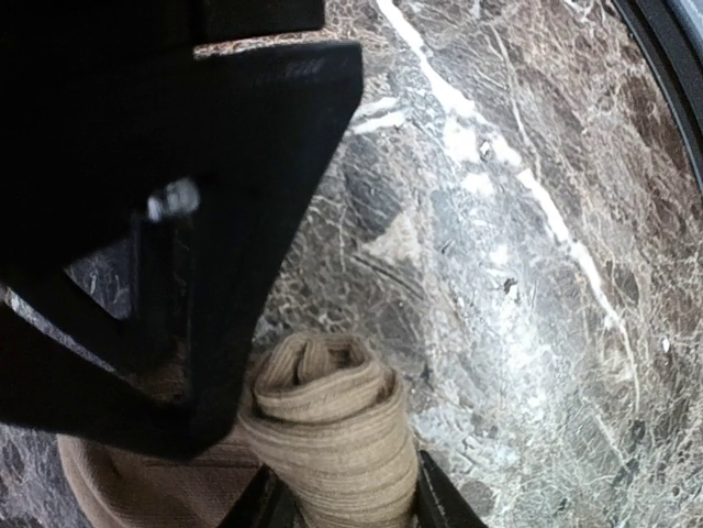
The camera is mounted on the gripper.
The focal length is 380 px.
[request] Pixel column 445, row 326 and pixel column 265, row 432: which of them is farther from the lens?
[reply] pixel column 445, row 326
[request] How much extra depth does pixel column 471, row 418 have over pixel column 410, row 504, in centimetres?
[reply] 2.6
